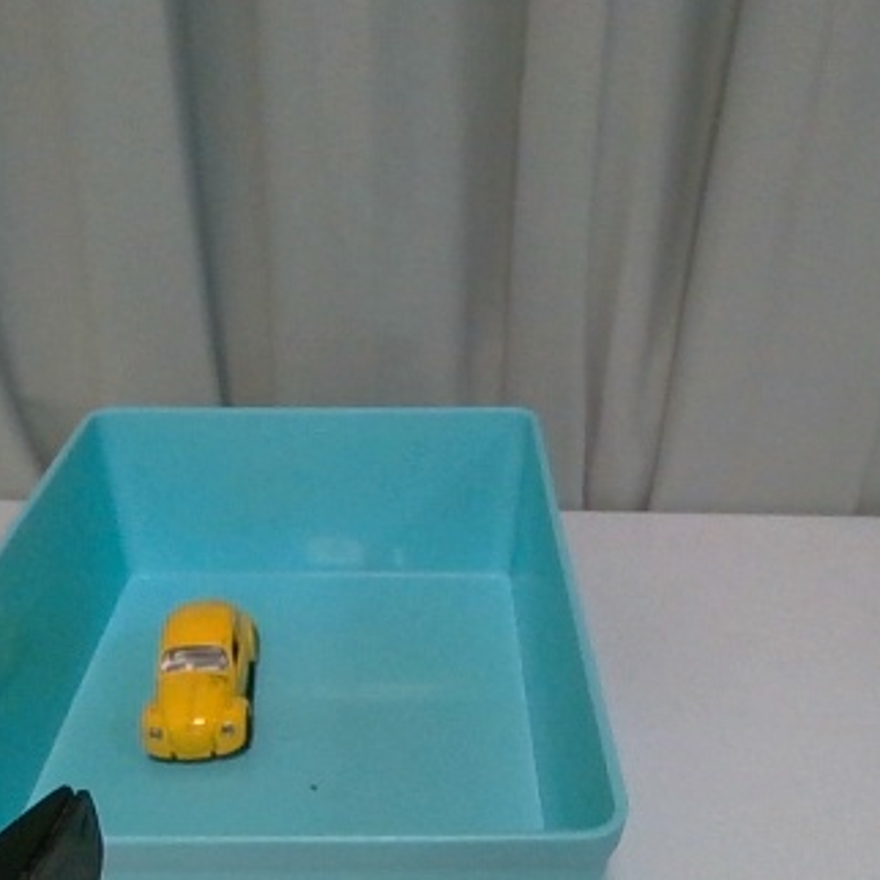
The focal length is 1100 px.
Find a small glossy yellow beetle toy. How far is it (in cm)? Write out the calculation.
Location: (200, 679)
Edges: (156, 679), (252, 685)
Size in the image = √((252 − 156)² + (685 − 679)²) = 96 px
Physical size ≈ 4.3 cm
Distance = focal length × physical size / size in the image = 1100 × 4.3 / 96 = 49.3 cm
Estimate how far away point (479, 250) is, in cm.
59.6
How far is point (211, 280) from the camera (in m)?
0.611
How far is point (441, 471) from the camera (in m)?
0.593
